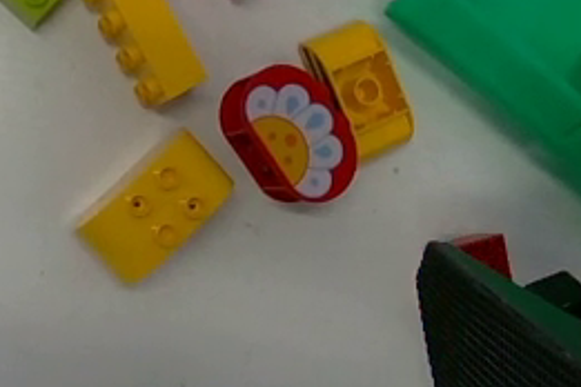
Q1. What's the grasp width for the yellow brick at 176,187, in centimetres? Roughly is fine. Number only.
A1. 3

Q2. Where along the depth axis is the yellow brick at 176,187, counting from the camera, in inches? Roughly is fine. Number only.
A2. 14

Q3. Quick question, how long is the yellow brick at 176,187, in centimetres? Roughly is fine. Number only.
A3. 6

